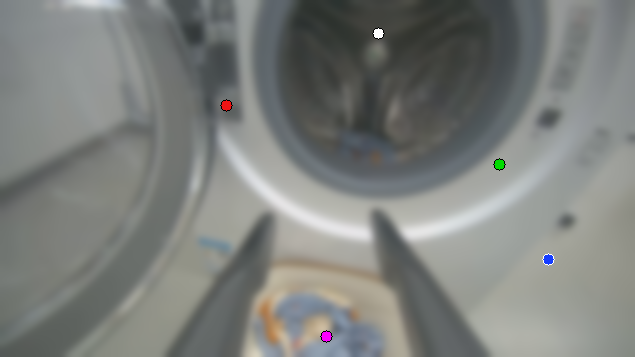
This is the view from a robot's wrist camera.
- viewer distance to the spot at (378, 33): 52 centimetres.
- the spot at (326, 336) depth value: 41 centimetres.
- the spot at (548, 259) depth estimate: 76 centimetres.
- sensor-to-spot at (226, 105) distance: 30 centimetres.
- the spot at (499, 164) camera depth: 30 centimetres.
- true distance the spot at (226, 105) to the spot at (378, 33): 41 centimetres.
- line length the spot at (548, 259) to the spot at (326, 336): 82 centimetres.
